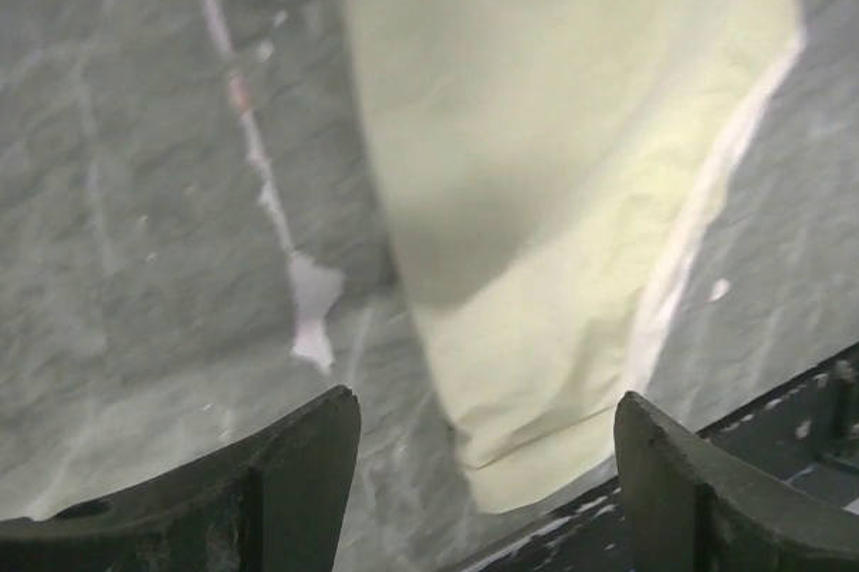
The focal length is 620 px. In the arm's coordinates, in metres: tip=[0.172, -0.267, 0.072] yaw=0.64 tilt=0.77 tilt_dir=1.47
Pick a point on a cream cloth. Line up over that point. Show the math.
Cream cloth: pixel (562, 97)
Where the gripper would land: (389, 327)
Error right in the image: about 0.062 m
Error up in the image: about 0.070 m
Image right, in the arm's axes = (cos(yaw), sin(yaw)) = (cos(0.64), sin(0.64)) = (0.802, 0.597)
Image up, in the arm's axes = (-sin(yaw), cos(yaw)) = (-0.597, 0.802)
Move = error right * image right + error up * image up = 0.062 * (0.802, 0.597) + 0.070 * (-0.597, 0.802) = (0.008, 0.093) m
New position = tip + move = (0.172, -0.267) + (0.008, 0.093) = (0.180, -0.174) m
Length of the move = sqrt(0.008^2 + 0.093^2) = 0.093 m
Lined up already (within 0.02 m)? 0.093 >= 0.02, so no
